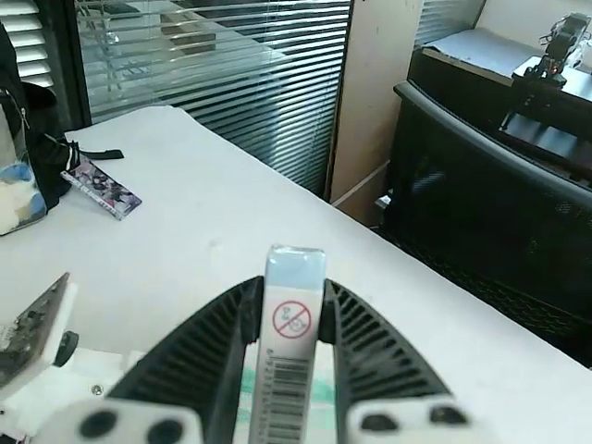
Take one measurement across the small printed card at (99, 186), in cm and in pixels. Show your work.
True size: about 9.2 cm
Endpoints: (76, 168), (130, 211)
Size in pixels = sqrt((130 - 76)^2 + (211 - 168)^2) = 69 px
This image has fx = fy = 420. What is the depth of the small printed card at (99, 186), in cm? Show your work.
Distance = focal length * true size / size in pixels = 420 * 9.2 / 69 = 56.0 cm
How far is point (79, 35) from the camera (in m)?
0.65
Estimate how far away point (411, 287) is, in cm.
56.8
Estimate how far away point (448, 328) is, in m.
0.53
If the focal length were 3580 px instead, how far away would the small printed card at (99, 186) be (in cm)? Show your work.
Distance = focal length * true size / size in pixels = 3580 * 9.2 / 69 = 477.3 cm
